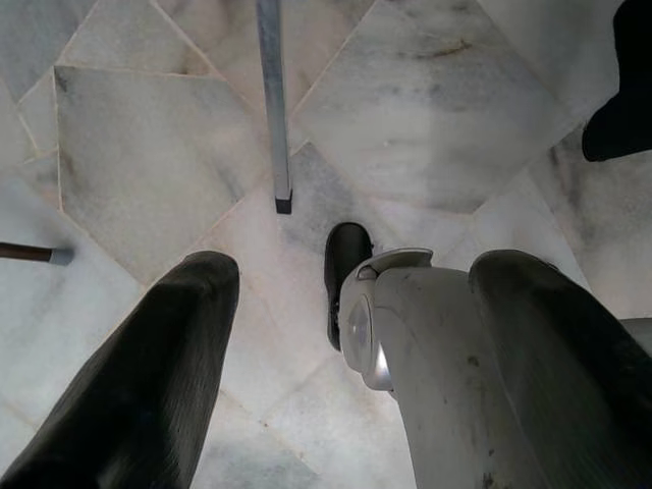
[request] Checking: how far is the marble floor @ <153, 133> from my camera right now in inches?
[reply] The depth is 23.4 inches.
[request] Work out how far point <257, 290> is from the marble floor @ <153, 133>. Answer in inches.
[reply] Estimated: 10.8 inches.
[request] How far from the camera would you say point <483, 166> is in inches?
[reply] Around 23.9 inches.
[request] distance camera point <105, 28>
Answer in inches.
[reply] I'd estimate 22.9 inches.
